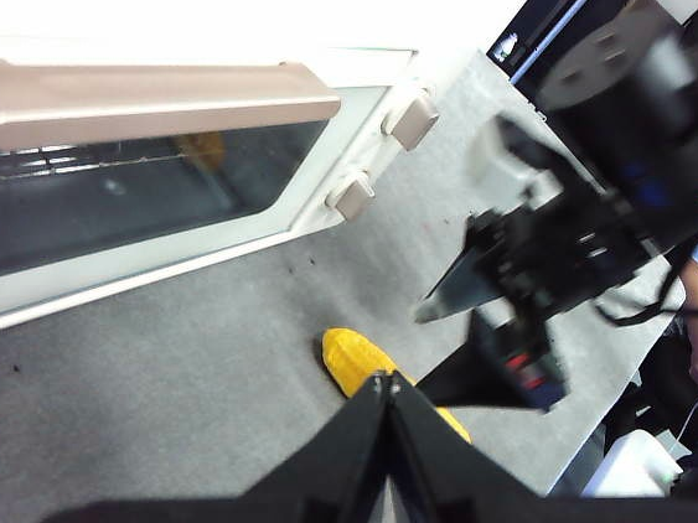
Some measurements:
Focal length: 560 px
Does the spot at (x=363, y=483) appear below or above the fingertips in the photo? below
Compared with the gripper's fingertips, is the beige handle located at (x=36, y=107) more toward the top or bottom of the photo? top
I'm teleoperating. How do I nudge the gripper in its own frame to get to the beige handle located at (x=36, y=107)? left 0.092 m, up 0.061 m, forward 0.048 m
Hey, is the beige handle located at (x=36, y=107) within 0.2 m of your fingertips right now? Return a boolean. true
